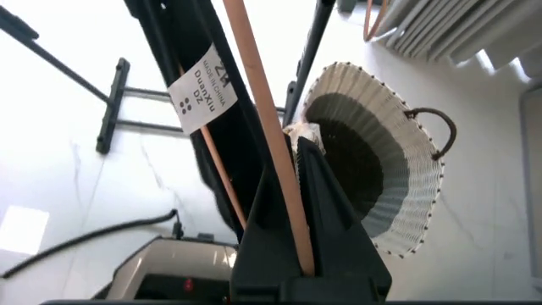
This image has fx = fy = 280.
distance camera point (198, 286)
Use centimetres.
The camera is 82 cm from point (198, 286).
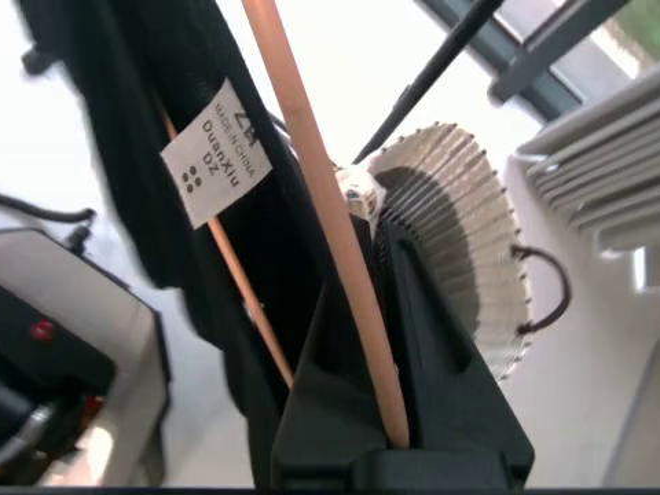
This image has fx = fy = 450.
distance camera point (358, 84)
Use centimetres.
The camera is 118 cm from point (358, 84).
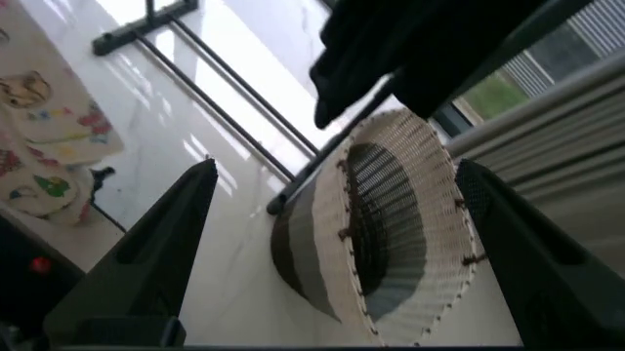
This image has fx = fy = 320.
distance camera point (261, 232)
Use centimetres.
The camera is 92 cm from point (261, 232).
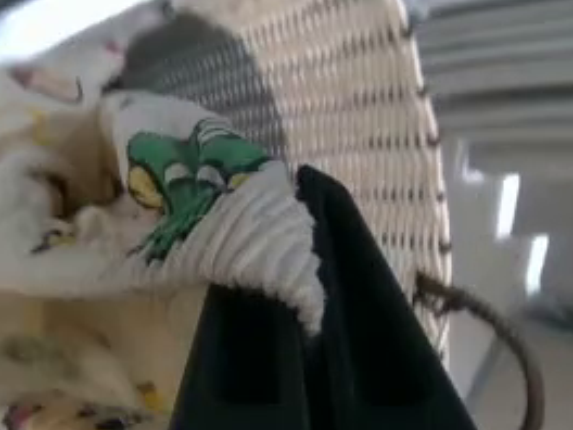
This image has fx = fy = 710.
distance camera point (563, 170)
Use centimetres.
The camera is 105 cm from point (563, 170).
